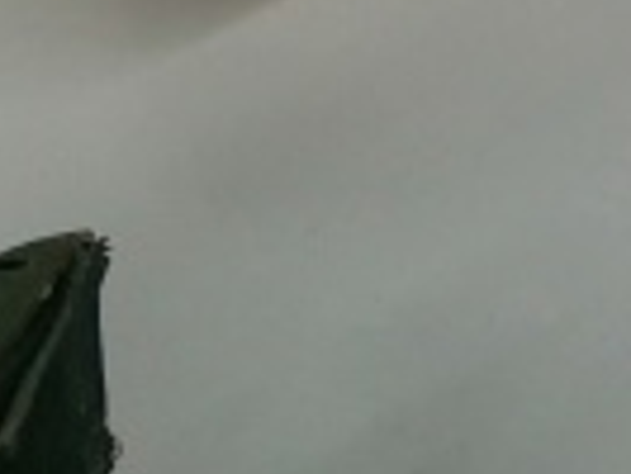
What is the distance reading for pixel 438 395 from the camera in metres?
0.166

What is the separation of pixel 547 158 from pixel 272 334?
0.197 ft

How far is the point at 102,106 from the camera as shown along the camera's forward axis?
0.201 meters

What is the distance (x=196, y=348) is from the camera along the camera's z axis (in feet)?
0.567

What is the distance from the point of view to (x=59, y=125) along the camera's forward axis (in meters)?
0.200

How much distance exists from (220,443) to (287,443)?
0.011 meters

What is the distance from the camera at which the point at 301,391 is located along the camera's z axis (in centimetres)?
16.8

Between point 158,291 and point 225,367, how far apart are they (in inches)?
0.75

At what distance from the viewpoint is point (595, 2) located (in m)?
0.207

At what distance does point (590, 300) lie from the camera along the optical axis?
0.566ft

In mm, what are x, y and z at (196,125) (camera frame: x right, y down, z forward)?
(-23, -21, 198)

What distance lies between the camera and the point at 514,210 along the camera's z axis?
0.183 meters

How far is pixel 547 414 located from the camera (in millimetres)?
163

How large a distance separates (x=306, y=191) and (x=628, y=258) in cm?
5.8

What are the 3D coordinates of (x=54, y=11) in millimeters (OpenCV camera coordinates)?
(-55, -47, 216)

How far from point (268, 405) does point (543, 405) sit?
0.144 feet

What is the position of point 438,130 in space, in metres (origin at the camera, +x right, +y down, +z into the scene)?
(0.023, -0.020, 0.193)

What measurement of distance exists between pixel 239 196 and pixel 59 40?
0.184ft
